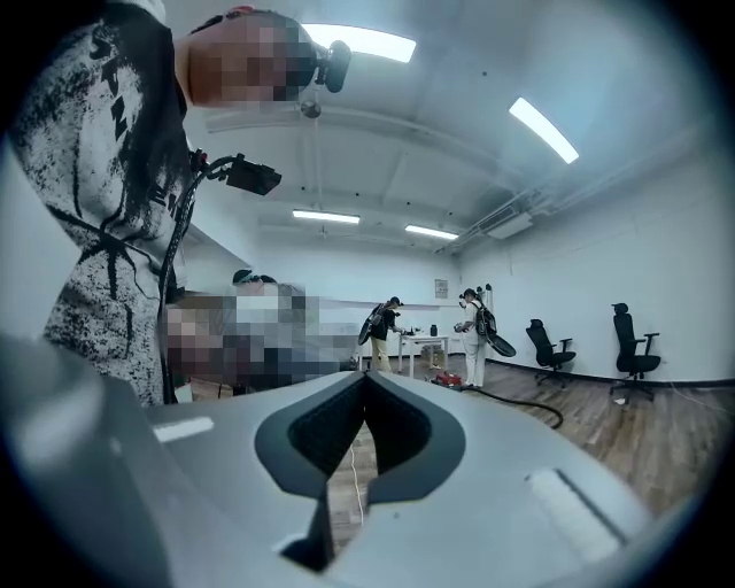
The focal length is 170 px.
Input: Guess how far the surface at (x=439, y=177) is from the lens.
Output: 2.41 meters
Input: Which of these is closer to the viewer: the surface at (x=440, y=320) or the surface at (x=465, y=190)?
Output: The surface at (x=465, y=190)
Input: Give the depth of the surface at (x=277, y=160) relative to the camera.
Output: 2.20 meters
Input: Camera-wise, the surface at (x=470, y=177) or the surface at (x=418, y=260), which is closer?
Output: The surface at (x=470, y=177)
